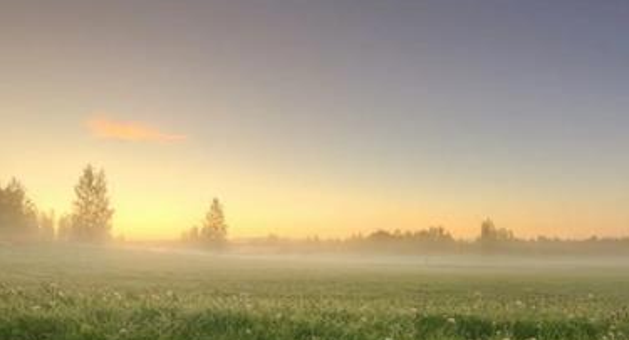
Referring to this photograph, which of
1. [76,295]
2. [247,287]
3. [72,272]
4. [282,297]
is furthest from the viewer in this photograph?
[72,272]

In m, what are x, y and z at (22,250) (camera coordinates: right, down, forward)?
(-34.66, 9.52, 73.36)

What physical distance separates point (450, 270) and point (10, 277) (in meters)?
43.8

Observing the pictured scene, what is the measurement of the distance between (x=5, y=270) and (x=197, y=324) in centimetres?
3376

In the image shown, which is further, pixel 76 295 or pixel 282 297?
pixel 282 297

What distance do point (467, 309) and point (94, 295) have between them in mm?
10164

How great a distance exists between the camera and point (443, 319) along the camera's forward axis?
38.6ft

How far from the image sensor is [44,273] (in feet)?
123

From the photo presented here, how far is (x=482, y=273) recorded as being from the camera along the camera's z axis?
55148mm

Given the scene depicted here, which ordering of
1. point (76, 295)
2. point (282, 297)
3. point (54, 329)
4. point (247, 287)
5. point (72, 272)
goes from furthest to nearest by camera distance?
point (72, 272)
point (247, 287)
point (282, 297)
point (76, 295)
point (54, 329)

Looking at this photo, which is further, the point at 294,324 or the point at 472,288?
the point at 472,288

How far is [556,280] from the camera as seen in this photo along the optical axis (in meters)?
44.0

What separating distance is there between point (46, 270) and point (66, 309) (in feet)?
108

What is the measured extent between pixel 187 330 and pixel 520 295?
21097mm

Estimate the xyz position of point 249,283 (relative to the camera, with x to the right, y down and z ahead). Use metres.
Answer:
(-3.44, 6.01, 32.56)

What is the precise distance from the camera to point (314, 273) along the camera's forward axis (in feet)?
156

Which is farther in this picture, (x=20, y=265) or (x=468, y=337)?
(x=20, y=265)

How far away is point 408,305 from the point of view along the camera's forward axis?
18.3 m

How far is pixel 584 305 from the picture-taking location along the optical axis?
2031 centimetres

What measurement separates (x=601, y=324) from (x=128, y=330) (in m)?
8.85

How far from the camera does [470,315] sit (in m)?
12.1

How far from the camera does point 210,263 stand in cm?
6829

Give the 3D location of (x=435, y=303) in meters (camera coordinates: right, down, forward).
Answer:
(3.86, 4.27, 19.65)
